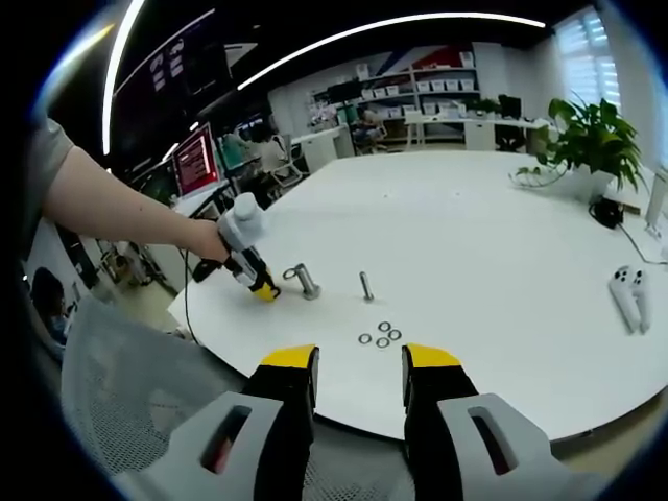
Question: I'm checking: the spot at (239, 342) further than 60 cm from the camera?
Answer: No.

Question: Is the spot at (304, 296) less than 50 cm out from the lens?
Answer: Yes.

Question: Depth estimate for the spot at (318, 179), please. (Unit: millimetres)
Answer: 1012 mm.

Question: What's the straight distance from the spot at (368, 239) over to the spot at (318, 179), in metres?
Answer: 0.633 m.

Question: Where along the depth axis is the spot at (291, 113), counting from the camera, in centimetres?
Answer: 512.7 cm.

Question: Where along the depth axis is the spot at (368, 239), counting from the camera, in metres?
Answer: 0.499 m.

